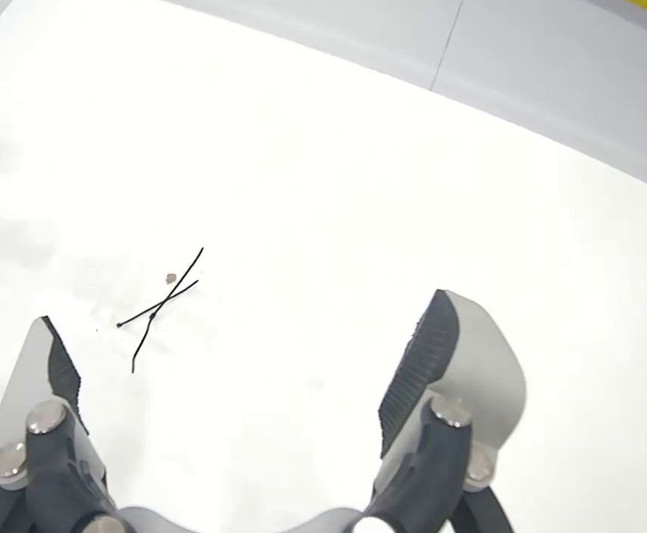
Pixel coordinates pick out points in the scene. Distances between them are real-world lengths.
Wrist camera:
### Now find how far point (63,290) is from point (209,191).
About 19.8 cm.

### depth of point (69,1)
Its depth is about 47.5 cm.

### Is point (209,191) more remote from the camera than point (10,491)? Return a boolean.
True

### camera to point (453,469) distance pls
Maybe 7.3 cm.

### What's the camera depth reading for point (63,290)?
Somewhere near 35.7 cm.

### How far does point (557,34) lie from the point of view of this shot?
149.6 cm or so.

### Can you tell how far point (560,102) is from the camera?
138.9 cm, roughly.

